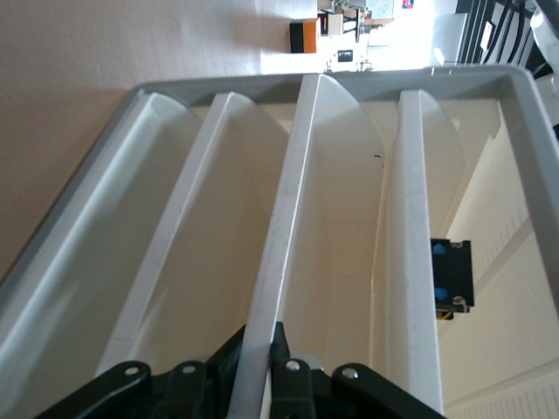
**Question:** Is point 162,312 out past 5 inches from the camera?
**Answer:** yes

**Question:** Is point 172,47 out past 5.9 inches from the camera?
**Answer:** yes

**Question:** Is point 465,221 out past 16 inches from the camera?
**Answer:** no

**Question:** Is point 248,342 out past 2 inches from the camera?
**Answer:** yes

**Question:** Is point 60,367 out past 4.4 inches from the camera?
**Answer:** yes

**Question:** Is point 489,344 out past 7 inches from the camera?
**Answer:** yes

